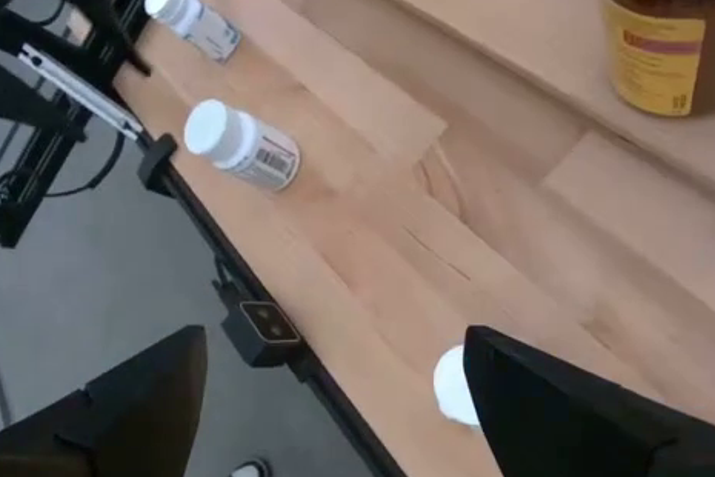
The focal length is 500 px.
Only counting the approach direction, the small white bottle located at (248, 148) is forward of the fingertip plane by 290 mm.
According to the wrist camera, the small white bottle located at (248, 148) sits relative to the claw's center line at 2 mm up.
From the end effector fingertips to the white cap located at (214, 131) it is 289 mm.
